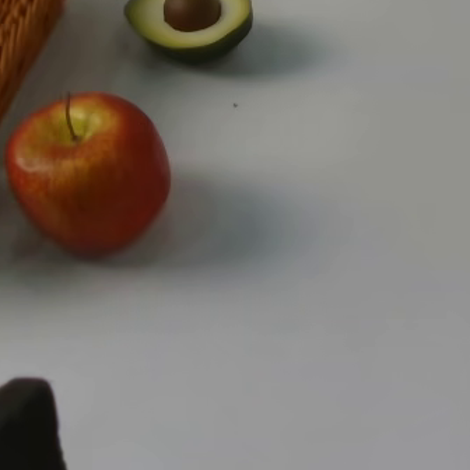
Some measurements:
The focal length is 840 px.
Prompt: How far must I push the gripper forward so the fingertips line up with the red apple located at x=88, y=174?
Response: about 28.8 centimetres

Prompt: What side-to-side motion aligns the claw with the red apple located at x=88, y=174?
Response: left by 13.6 centimetres

